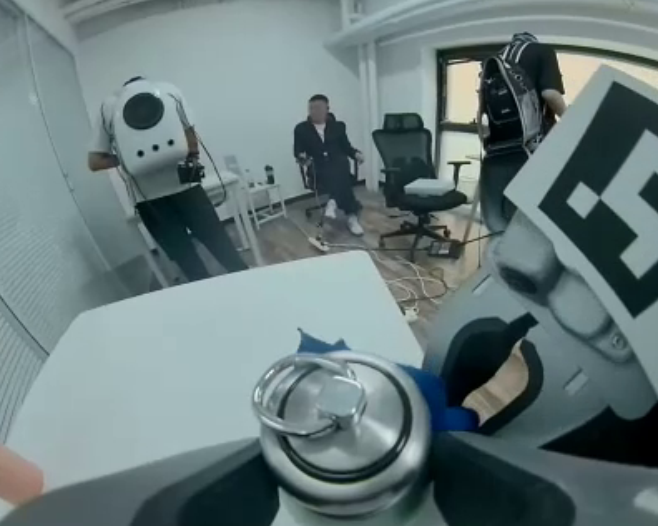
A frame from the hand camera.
From the bottle @ (339, 425), how far is the spot at (273, 226)?
280.0cm.

Which lies at a shorter distance from the camera: the spot at (412, 201) or the bottle @ (339, 425)?
The bottle @ (339, 425).

Where along the depth axis is the spot at (265, 175), counting from the camera?
278.0cm.

Range to the spot at (560, 236)?
6.2cm.

Does the spot at (218, 277) or the spot at (273, 226) sit farther from the camera?
The spot at (273, 226).

